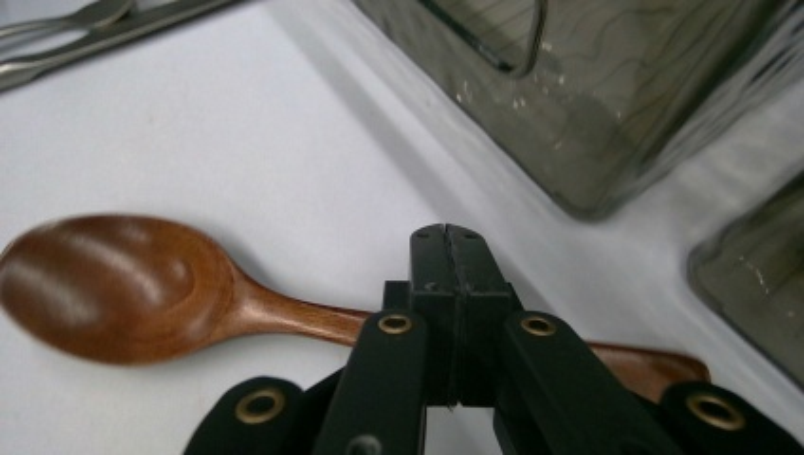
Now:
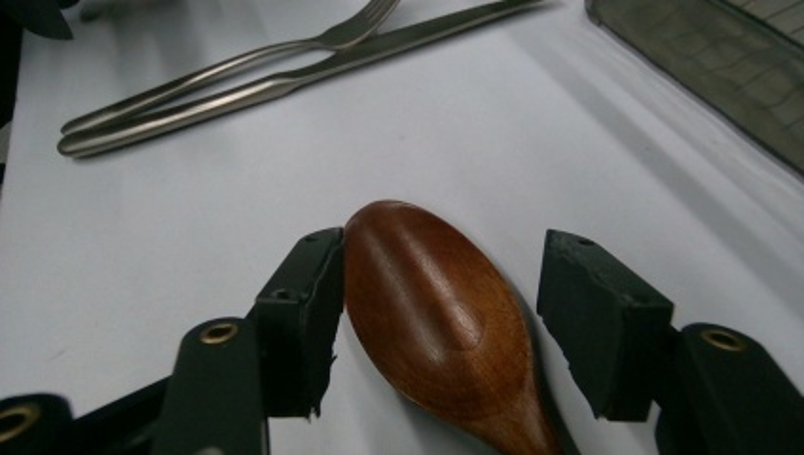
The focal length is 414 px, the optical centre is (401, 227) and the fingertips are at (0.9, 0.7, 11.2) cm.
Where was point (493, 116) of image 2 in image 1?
[242, 92]
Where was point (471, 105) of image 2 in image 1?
[222, 82]
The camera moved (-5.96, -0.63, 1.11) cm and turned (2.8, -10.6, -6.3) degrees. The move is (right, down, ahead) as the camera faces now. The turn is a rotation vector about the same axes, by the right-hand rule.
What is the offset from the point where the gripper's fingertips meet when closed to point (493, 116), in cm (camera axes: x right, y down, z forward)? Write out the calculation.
Match in image 1: (242, 92)
Lens distortion: small
Without the rotation = (242, 92) rotated by (-2.8, 10.6, 6.3) degrees = (340, 108)
Disparity in x = 340 − 493 = -153 px
Pixels from centre = 340 − 401 = -61 px
Depth = (focal length × move right − pixels from centre × move ahead) / disparity = (414 × (-5.96) − (-61) × 1.11) / (-153) = (-2467.44 − (-67.71)) / (-153) = -2399.73 / (-153) = 15.7 cm
Right of the camera = (x − centre x) × depth / focal length = (493 − 401) × 15.7 / 414 = 3.5 cm
Down from the camera = (y − centre y) × depth / focal length = (116 − 227) × 15.7 / 414 = -4.2 cm
From the fingertips = (right, down, depth) − fingertips = (3.5, -4.2, 15.7) − (0.9, 0.7, 11.2) = (2.6, -4.9, 4.5) cm
Between the fingers? no
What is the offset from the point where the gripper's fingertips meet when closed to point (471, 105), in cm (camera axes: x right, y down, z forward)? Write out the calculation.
Match in image 1: (222, 82)
Lens distortion: small
Without the rotation = (222, 82) rotated by (-2.8, 10.6, 6.3) degrees = (323, 98)
Disparity in x = 323 − 471 = -148 px
Pixels from centre = 323 − 401 = -78 px
Depth = (focal length × move right − pixels from centre × move ahead) / disparity = (414 × (-5.96) − (-78) × 1.11) / (-148) = (-2467.44 − (-86.58)) / (-148) = -2380.86 / (-148) = 16.1 cm
Right of the camera = (x − centre x) × depth / focal length = (471 − 401) × 16.1 / 414 = 2.7 cm
Down from the camera = (y − centre y) × depth / focal length = (105 − 227) × 16.1 / 414 = -4.7 cm
From the fingertips = (right, down, depth) − fingertips = (2.7, -4.7, 16.1) − (0.9, 0.7, 11.2) = (1.8, -5.4, 4.9) cm
Between the fingers? no
